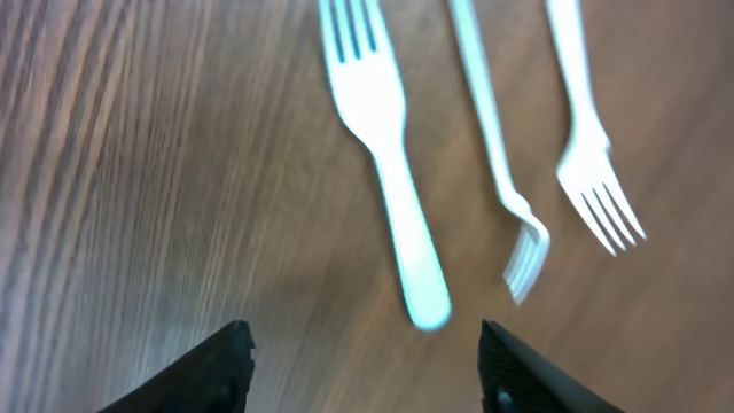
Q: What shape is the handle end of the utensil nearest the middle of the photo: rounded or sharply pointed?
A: Rounded
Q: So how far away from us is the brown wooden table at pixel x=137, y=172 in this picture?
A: Approximately 0.135 m
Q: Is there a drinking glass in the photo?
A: No
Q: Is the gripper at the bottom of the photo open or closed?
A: Open
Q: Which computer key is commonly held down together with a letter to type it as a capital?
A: The Shift key
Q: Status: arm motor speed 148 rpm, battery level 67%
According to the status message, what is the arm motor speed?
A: 148 rpm
